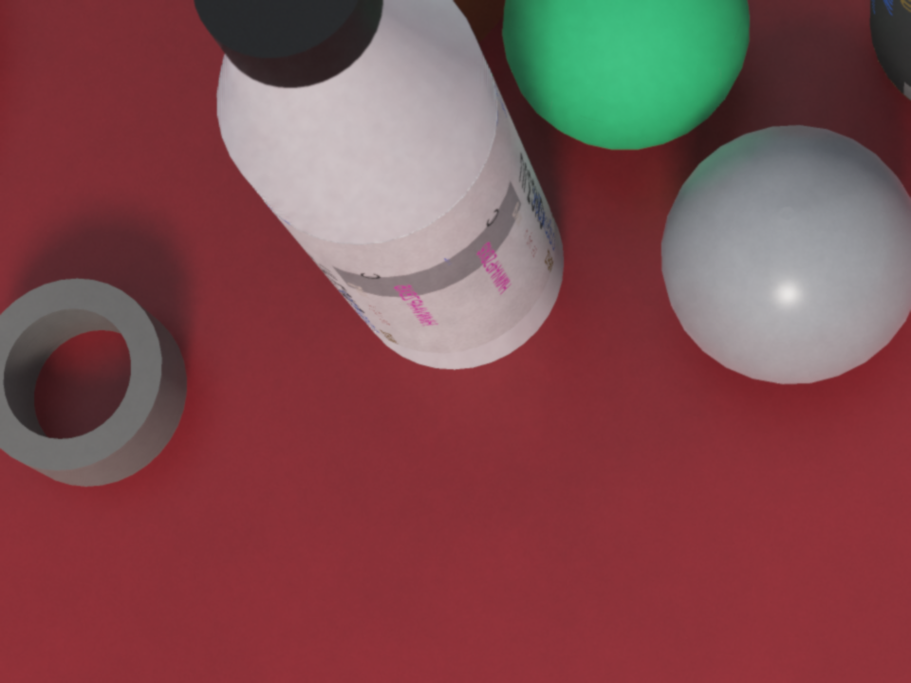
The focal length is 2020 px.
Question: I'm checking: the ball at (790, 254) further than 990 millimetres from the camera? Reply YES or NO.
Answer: NO.

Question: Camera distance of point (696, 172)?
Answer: Its depth is about 440 millimetres.

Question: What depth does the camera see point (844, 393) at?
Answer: Roughly 463 millimetres.

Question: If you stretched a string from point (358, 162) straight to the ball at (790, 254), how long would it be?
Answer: Best guess: 102 millimetres.

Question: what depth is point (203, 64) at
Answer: Point (203, 64) sits about 516 millimetres away.

